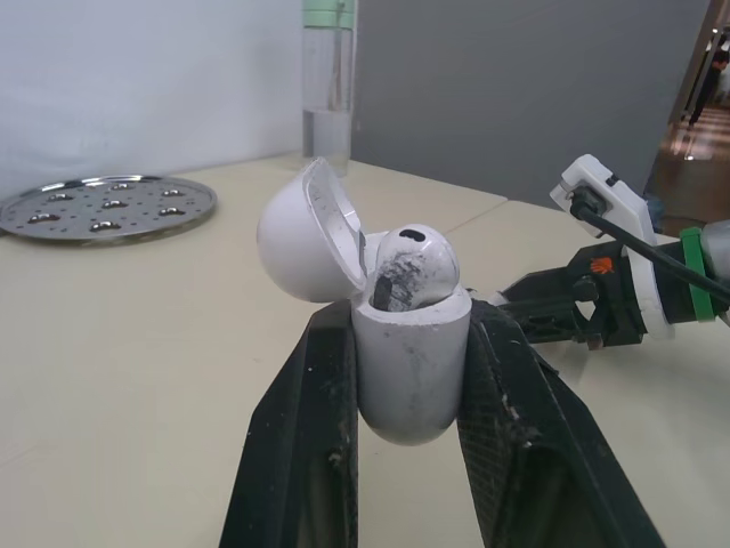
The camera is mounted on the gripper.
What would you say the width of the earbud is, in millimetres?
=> 14mm.
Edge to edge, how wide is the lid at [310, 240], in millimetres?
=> 19mm.
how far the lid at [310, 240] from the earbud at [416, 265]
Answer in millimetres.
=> 18mm.
